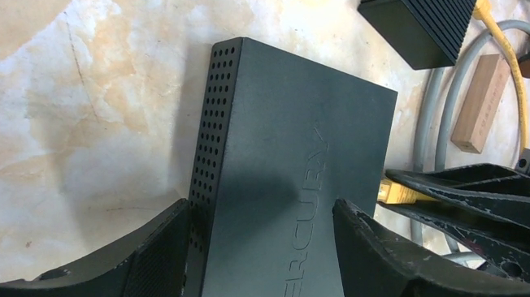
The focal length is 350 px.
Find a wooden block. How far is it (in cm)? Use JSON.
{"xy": [486, 89], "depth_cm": 26.6}
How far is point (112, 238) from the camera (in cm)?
14.1
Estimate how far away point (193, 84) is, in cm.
15.0
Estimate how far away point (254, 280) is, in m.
0.152
